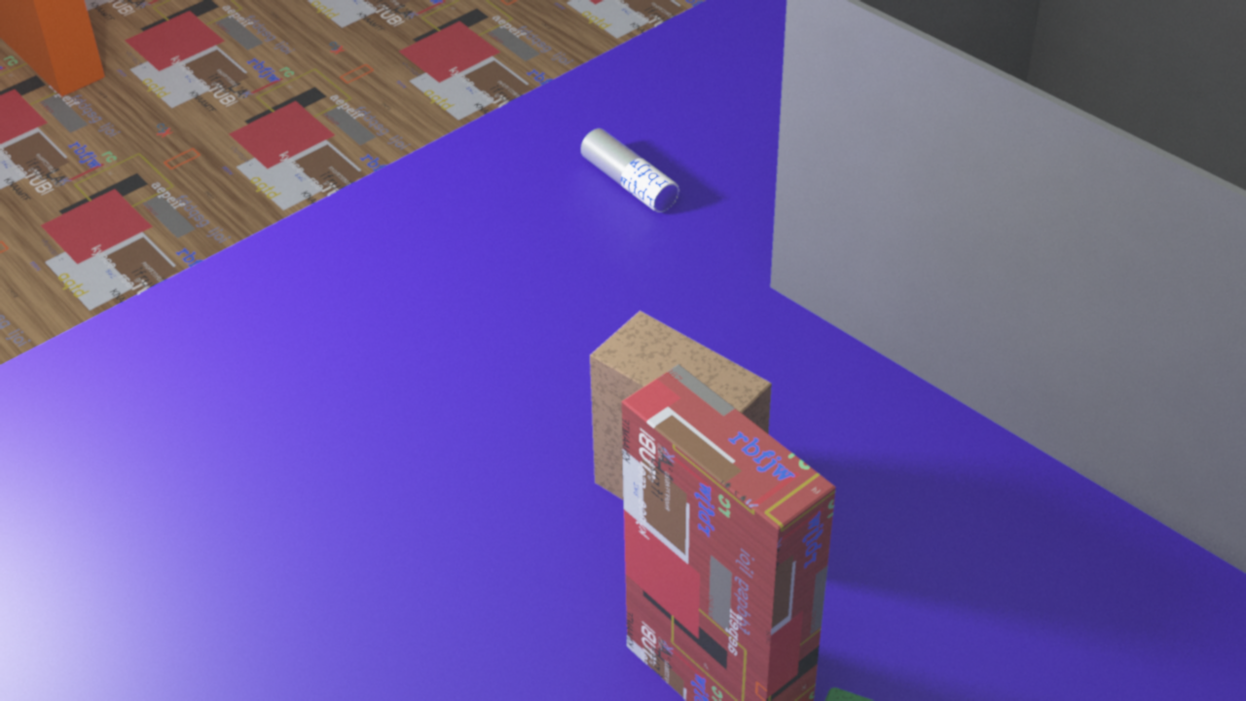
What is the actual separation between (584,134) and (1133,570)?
455 millimetres

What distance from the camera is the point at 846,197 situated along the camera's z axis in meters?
1.01

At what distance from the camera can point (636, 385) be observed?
91.4 centimetres

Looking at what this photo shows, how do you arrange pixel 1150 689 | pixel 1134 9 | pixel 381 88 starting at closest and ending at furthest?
pixel 1150 689
pixel 1134 9
pixel 381 88

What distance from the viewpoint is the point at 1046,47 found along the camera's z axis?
3.915ft

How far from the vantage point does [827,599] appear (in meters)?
0.94

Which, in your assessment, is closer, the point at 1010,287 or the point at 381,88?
the point at 1010,287

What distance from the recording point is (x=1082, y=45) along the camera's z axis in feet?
3.84

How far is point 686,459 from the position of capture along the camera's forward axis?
774 mm

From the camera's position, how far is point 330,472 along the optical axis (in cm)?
100.4

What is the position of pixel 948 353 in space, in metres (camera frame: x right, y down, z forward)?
(0.178, 0.002, 1.018)

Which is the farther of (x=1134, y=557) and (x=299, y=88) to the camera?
(x=299, y=88)

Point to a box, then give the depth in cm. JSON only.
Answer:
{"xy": [720, 547], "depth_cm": 79.0}

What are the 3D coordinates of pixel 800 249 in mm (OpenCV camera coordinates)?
(101, -57, 1060)

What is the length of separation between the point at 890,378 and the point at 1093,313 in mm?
153

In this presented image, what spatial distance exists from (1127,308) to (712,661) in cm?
26.6

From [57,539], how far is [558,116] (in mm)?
430

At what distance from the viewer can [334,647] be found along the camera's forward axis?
92.4 centimetres
